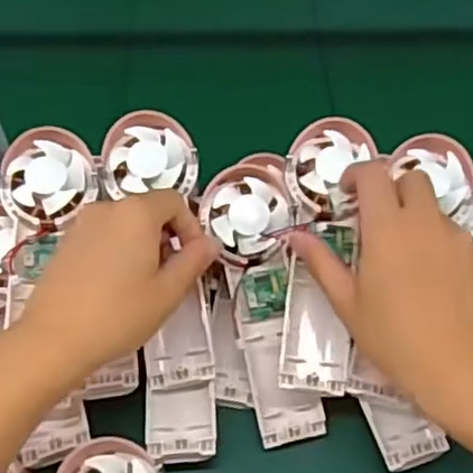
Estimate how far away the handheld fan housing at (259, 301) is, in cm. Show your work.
Edge pixels: (236, 163), (294, 443)
Physical size: about 18.5 cm
Size in pixels = sqrt((294 - 236)^2 + (443 - 163)^2) = 286 px
Focal length: about 730 px
Distance = focal length * physical size / size in pixels = 730 * 18.5 / 286 = 47.2 cm
